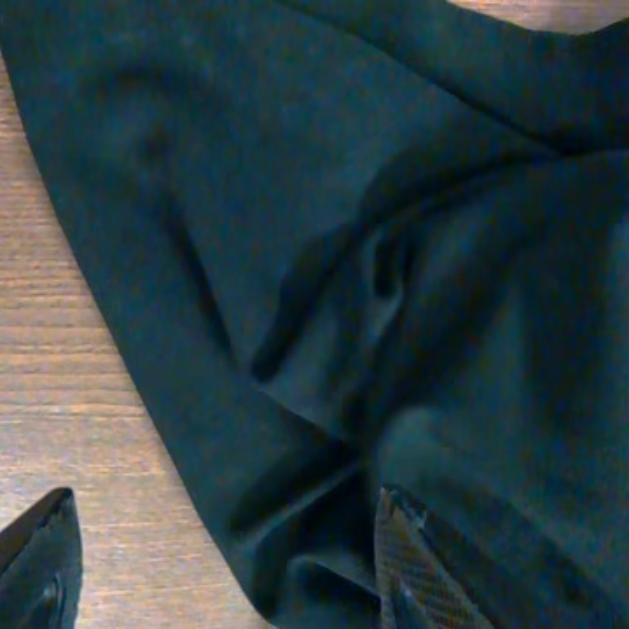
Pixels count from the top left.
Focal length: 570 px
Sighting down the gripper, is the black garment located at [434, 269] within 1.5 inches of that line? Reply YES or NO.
NO.
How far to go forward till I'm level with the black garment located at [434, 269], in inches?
5.2 inches.
